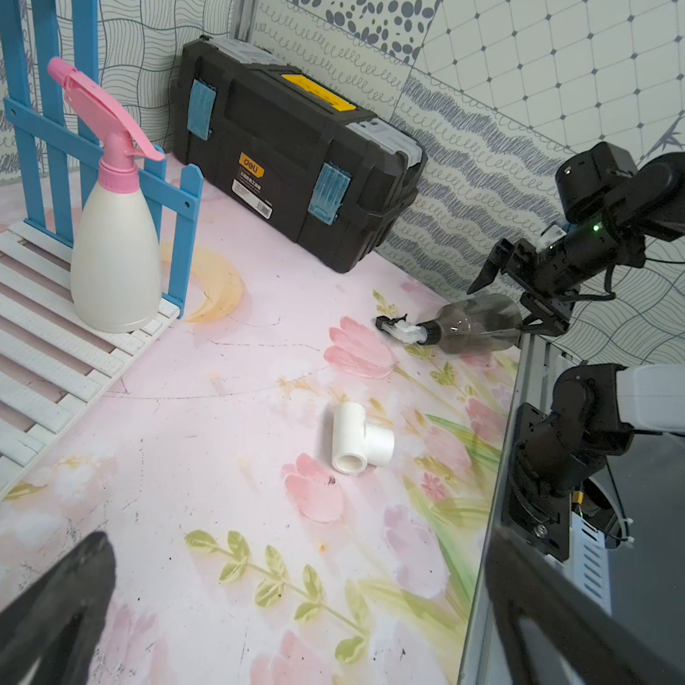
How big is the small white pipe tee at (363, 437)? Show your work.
Real span ≈ 6.0 cm
Edge pixels: (361, 471), (365, 409)
Apparent span = √((365 − 361)² + (471 − 409)²) = 62 px
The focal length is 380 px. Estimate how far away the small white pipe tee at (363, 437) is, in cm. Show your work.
Distance from the camera = focal length × real span / apparent span = 380 × 6.0 / 62 = 36.8 cm
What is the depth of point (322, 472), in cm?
38.3
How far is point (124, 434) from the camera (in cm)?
34.5
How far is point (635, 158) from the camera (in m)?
0.53
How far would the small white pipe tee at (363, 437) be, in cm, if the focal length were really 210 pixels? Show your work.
Distance from the camera = focal length × real span / apparent span = 210 × 6.0 / 62 = 20.3 cm
